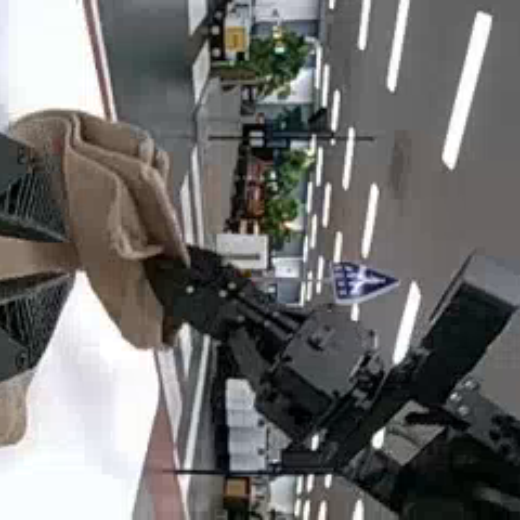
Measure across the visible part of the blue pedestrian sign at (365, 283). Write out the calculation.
Actual size ≈ 49.6 cm
Edge pixels: (334, 283), (397, 283)
Apparent size = 397 - 334 = 63 px
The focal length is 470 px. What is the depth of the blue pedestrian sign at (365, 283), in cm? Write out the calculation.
Depth = focal length · actual size / apparent size = 470 · 49.6 / 63 = 370.0 cm
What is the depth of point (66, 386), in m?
0.514
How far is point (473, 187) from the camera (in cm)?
386.4
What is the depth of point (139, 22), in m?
3.708
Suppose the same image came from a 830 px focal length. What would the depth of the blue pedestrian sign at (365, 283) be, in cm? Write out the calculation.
Depth = focal length · actual size / apparent size = 830 · 49.6 / 63 = 653.5 cm
